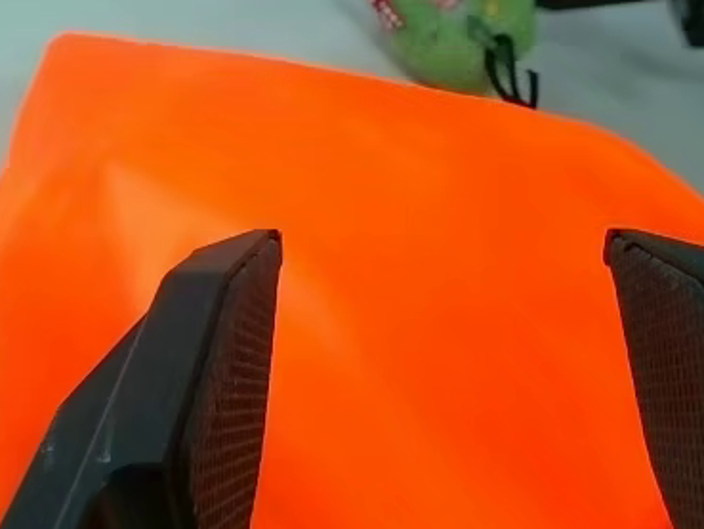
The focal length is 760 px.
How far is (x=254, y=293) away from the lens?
0.087 meters

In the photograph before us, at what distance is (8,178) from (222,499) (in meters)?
0.122

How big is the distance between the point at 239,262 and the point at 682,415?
51 mm

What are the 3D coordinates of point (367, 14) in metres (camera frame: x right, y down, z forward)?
(0.005, -0.090, 0.264)

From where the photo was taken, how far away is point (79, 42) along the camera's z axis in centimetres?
19.6

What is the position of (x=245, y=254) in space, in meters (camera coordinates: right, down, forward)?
(-0.012, -0.001, 0.087)

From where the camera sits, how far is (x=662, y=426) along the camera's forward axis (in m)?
0.088

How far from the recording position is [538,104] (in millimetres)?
246

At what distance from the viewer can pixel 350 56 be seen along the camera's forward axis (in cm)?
24.7

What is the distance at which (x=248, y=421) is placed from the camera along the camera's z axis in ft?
0.270

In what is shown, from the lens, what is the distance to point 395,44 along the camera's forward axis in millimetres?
253

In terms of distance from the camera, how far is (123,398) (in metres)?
0.067

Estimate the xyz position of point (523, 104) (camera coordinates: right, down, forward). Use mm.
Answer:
(56, -52, 241)

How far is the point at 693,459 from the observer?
0.079 m

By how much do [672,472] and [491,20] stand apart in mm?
173
